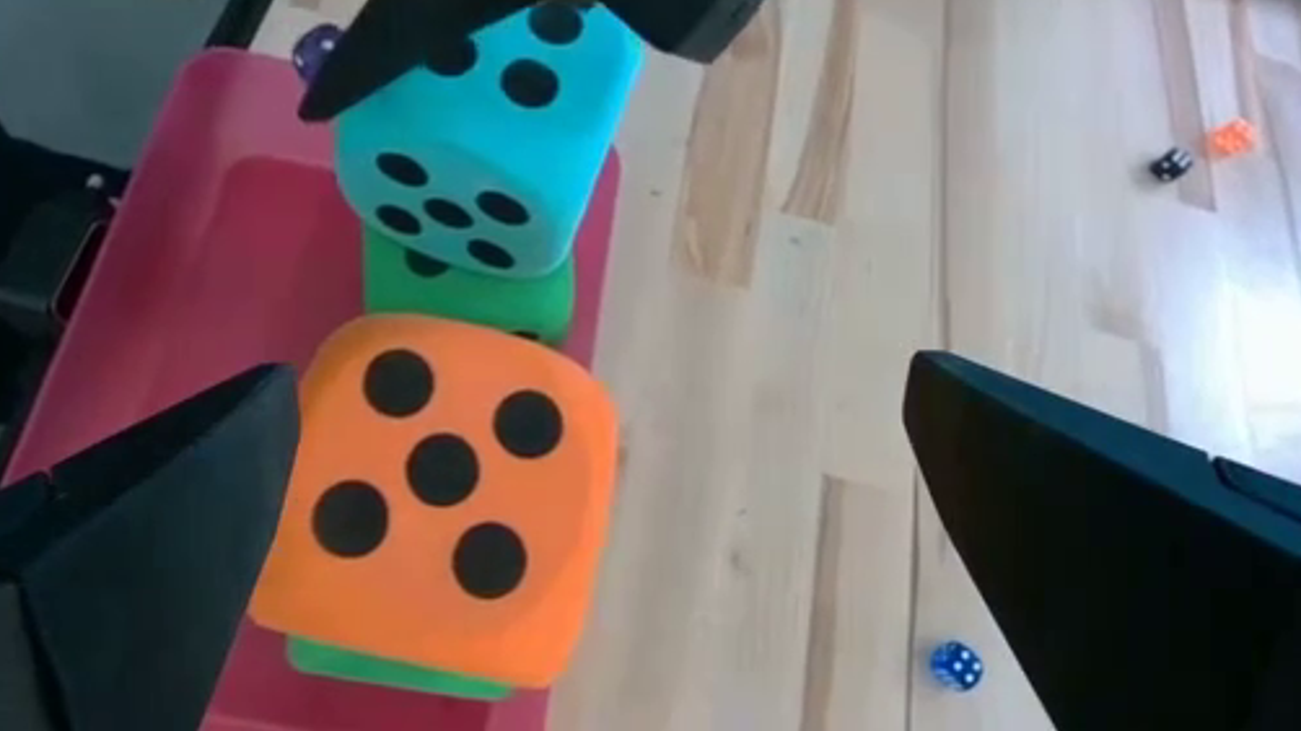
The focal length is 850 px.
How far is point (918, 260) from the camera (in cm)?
43.2
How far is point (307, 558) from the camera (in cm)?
18.5
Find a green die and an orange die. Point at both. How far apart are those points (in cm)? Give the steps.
Green die: pixel (472, 294), depth ≈ 30.2 cm
Orange die: pixel (447, 486), depth ≈ 19.4 cm
Offset in the image plane ≈ 4.0 cm
Depth offset = 30.2 − 19.4 = 10.8 cm
Straight-line distance = √(offset in the image plane² + depth offset²) = √(4.0² + 10.8²) = 11.5 cm
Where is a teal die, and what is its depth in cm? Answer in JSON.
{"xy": [483, 123], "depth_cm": 23.8}
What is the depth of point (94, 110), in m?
1.31
